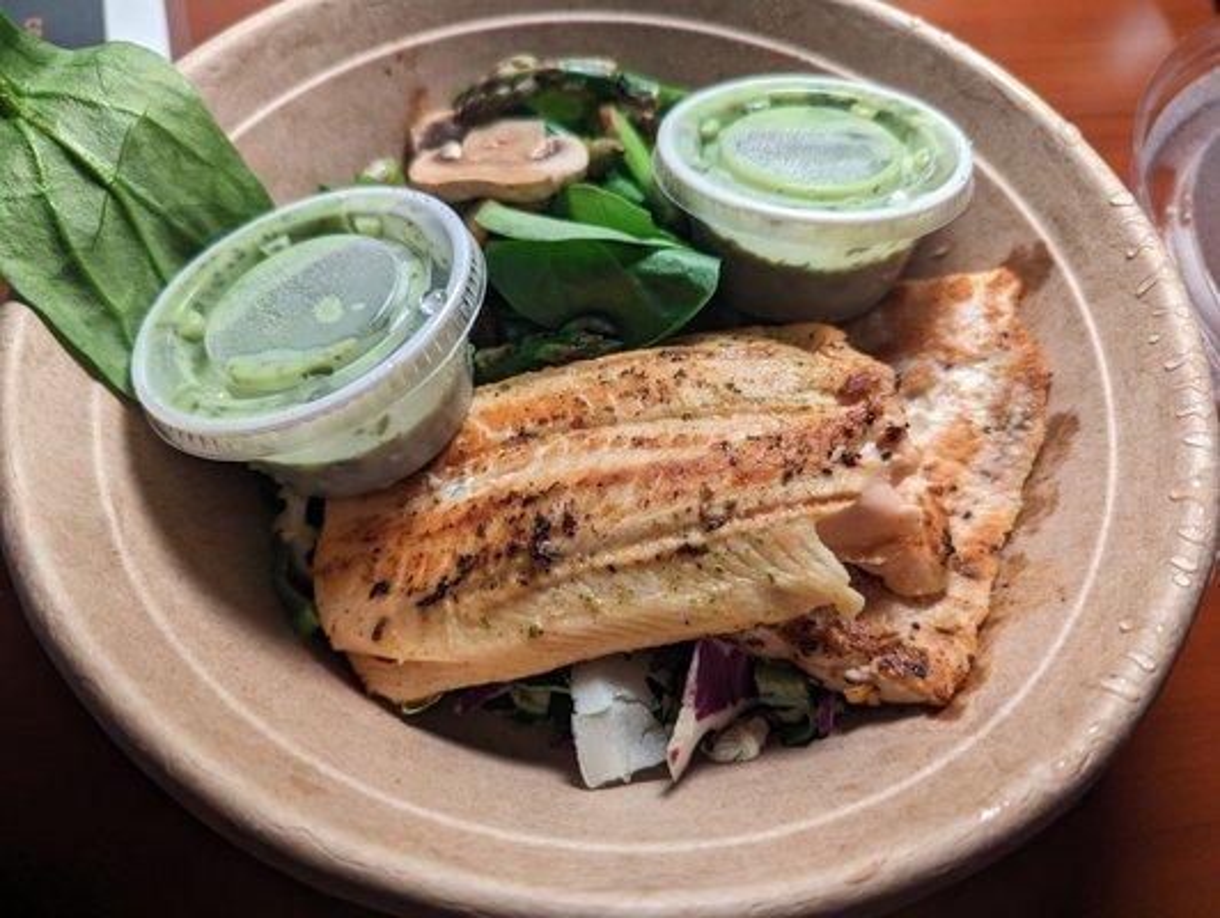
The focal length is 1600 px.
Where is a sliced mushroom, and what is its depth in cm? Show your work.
Location: (501, 164)
Opposite edges: (409, 173), (588, 154)
Size in pixels = √((588 − 409)² + (173 − 154)²) = 180 px
Actual size ≈ 3.8 cm
Depth = focal length × actual size / size in pixels = 1600 × 3.8 / 180 = 33.8 cm
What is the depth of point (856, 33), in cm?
34.4
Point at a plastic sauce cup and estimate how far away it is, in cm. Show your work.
Location: (317, 340)
Opposite edges: (147, 414), (482, 271)
Size in pixels = √((482 − 147)² + (414 − 271)²) = 364 px
Actual size ≈ 6.5 cm
Depth = focal length × actual size / size in pixels = 1600 × 6.5 / 364 = 28.6 cm
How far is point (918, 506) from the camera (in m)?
0.280
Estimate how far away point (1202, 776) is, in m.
0.291
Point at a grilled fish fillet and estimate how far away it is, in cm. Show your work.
Location: (613, 510)
Opposite edges: (319, 616), (897, 409)
Size in pixels = √((897 − 319)² + (616 − 409)²) = 614 px
Actual size ≈ 10.8 cm
Depth = focal length × actual size / size in pixels = 1600 × 10.8 / 614 = 28.1 cm
